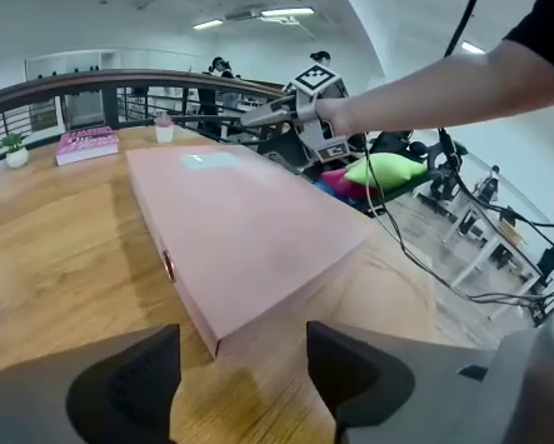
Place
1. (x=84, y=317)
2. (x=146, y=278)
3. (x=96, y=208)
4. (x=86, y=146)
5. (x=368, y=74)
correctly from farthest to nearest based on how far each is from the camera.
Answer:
(x=368, y=74) → (x=86, y=146) → (x=96, y=208) → (x=146, y=278) → (x=84, y=317)

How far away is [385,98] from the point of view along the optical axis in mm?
239

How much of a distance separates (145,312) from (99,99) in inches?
328.81

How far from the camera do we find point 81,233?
0.161 meters

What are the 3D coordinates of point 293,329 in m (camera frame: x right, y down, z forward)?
(0.017, 0.099, 0.161)

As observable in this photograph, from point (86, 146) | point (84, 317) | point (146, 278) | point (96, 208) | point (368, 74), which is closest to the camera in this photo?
point (84, 317)

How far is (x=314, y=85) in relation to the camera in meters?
0.273

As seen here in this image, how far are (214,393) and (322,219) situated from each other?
0.191 meters

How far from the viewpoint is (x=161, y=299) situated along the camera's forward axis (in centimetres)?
14.4

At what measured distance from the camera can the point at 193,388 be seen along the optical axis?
0.315ft

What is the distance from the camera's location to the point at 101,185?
24.6 cm

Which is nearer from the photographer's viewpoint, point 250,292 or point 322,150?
point 250,292

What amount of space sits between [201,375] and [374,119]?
1.225 feet

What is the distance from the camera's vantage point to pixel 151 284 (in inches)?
5.95

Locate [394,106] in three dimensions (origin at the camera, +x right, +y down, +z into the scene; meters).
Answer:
(0.173, -0.165, 0.237)

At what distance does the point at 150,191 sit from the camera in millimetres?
170

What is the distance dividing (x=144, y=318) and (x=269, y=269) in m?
0.116

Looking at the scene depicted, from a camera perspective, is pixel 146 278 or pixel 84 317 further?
pixel 146 278

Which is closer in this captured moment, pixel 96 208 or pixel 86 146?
pixel 96 208

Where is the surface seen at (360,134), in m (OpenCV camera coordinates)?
(0.144, -0.147, 0.301)

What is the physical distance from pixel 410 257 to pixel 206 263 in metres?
0.353

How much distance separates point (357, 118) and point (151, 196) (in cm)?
31.0

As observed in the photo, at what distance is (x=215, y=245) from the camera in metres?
0.135
